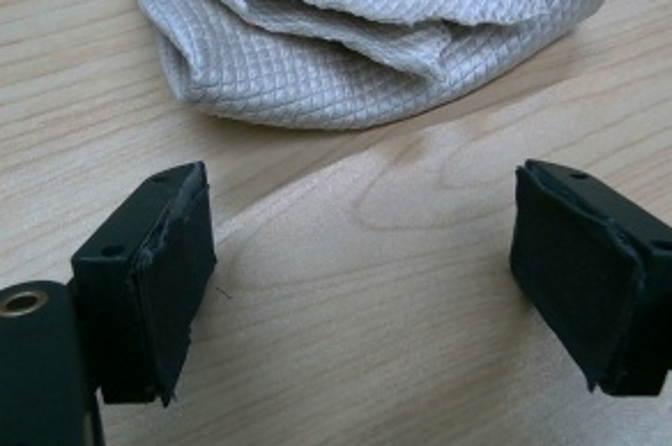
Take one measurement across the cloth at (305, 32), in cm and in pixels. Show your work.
Actual size ≈ 9.8 cm
Edge pixels: (159, 32), (567, 32)
Apparent size = 567 − 159 = 408 px
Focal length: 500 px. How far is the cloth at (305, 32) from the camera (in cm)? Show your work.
Distance from the camera = focal length × actual size ÷ apparent size = 500 × 9.8 ÷ 408 = 12.0 cm
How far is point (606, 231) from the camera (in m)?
0.067
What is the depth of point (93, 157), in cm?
11.6
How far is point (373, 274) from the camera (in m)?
0.104
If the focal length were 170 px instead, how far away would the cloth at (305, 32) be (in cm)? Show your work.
Distance from the camera = focal length × actual size ÷ apparent size = 170 × 9.8 ÷ 408 = 4.1 cm
